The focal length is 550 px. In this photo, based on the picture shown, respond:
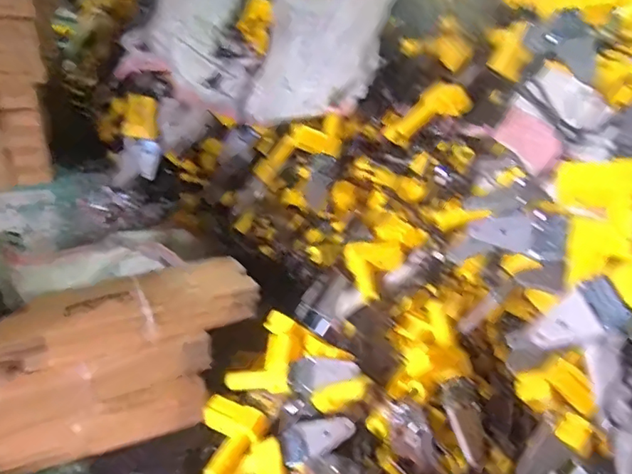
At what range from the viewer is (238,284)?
111.5 centimetres

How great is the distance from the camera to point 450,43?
129.2 centimetres

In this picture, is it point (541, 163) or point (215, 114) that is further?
point (215, 114)

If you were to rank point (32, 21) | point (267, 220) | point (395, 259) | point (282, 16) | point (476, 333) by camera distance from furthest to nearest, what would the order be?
point (32, 21)
point (282, 16)
point (267, 220)
point (395, 259)
point (476, 333)

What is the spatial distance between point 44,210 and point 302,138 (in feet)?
3.449

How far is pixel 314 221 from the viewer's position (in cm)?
136.4

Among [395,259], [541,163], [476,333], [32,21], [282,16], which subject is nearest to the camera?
[541,163]

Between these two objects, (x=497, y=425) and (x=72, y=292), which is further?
(x=72, y=292)

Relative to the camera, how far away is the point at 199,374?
43.71 inches

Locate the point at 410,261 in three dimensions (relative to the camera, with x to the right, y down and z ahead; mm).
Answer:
(208, 54, 1210)

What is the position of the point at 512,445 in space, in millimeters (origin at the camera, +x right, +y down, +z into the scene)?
(326, 346, 907)

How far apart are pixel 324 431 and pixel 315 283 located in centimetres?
34.7

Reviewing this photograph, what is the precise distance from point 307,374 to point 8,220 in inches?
45.33

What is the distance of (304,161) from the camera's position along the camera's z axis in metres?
1.401

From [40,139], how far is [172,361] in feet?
4.609

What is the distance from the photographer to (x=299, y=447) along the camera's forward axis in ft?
3.296

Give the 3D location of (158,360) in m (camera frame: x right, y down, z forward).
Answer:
(-0.306, 0.240, 1.065)

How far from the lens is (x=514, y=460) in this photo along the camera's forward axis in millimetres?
908

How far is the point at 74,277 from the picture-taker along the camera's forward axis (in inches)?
46.28

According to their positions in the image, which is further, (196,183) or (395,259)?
(196,183)

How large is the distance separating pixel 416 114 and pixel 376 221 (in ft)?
0.855

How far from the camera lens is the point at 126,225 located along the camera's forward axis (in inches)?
68.87

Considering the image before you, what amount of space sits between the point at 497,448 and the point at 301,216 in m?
0.703
